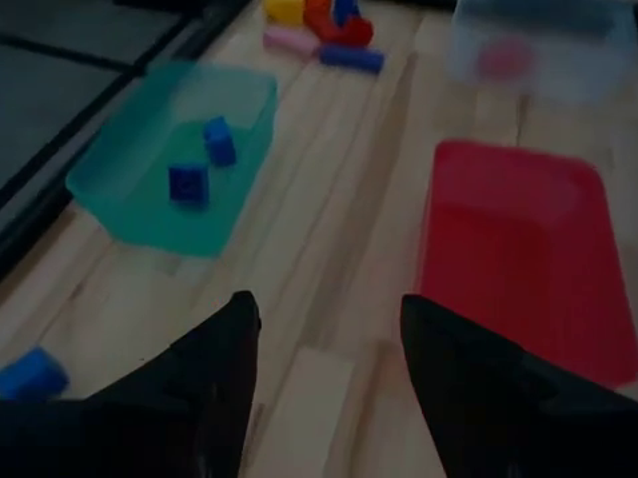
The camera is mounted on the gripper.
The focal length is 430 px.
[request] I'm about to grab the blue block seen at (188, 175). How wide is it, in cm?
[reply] My estimate is 3 cm.
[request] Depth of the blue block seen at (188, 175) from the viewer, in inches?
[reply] I'd estimate 15 in.
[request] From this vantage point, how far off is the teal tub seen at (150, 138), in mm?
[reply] It's 435 mm away.
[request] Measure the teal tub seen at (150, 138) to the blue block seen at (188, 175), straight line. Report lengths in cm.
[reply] About 9 cm apart.
